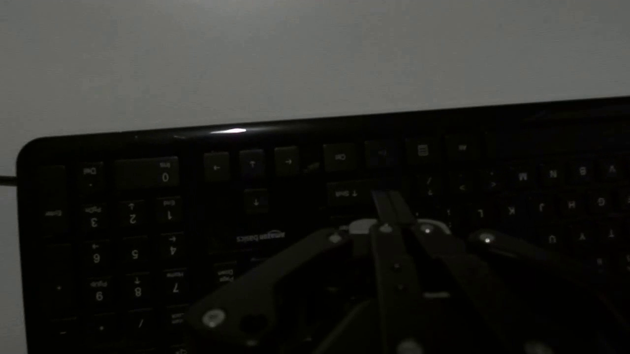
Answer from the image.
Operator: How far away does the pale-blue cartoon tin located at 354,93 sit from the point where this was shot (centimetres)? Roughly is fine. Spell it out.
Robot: can't see any pale-blue cartoon tin
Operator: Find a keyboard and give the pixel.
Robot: 133,236
